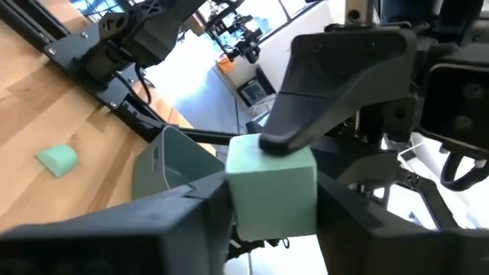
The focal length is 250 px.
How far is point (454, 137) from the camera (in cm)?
13.8
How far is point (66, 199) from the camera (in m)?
0.30
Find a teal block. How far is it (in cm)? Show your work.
Position in the image: (272, 180)
Opposite edges: (230, 189), (316, 182)
Apparent size = √((316 - 230)² + (189 - 182)²) = 86 px
Physical size ≈ 3.0 cm
Depth = focal length · physical size / apparent size = 250 · 3.0 / 86 = 8.7 cm
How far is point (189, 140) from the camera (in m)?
0.47
